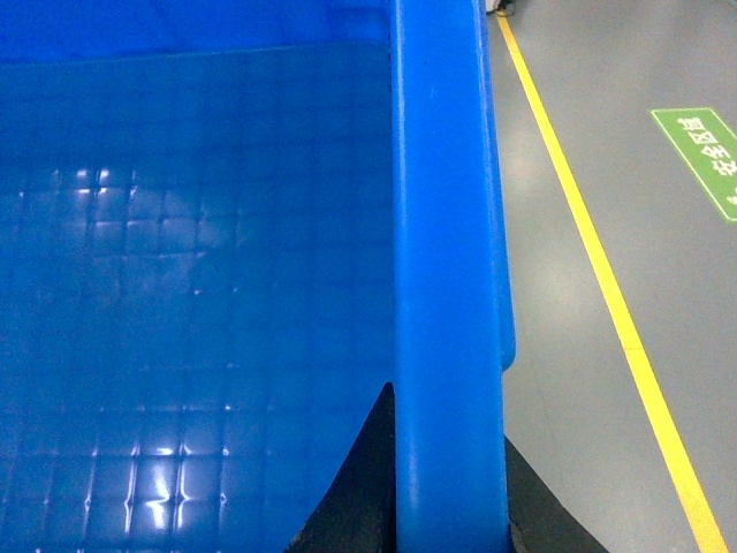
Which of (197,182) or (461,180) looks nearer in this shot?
(461,180)

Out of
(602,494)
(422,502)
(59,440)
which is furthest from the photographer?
(602,494)

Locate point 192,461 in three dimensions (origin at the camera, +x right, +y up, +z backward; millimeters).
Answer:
(-89, -87, -225)

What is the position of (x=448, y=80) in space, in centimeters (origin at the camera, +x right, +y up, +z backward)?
(1.3, 3.5, -7.8)

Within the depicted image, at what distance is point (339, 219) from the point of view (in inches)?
9.89

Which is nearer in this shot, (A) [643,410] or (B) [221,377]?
(B) [221,377]

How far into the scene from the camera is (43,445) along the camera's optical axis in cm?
23.3

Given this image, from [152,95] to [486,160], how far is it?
0.273 metres

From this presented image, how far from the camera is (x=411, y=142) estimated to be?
7.6 cm

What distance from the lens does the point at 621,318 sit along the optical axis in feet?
4.443

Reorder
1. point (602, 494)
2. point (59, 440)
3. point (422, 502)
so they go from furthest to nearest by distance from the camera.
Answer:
1. point (602, 494)
2. point (59, 440)
3. point (422, 502)

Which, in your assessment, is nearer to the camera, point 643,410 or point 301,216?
point 301,216

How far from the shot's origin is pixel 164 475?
0.737ft

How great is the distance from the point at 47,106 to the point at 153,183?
0.304ft

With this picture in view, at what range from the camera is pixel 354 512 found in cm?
6.3

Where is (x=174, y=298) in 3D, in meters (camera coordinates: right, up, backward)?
(-0.108, -0.007, -0.246)

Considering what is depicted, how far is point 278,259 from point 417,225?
7.28 inches

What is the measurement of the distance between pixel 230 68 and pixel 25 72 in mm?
134

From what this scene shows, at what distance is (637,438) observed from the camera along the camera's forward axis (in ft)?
3.843

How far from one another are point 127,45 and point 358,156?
161 millimetres

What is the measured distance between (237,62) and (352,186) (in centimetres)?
11.1

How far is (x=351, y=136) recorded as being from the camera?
263 mm

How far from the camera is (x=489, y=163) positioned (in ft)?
0.246
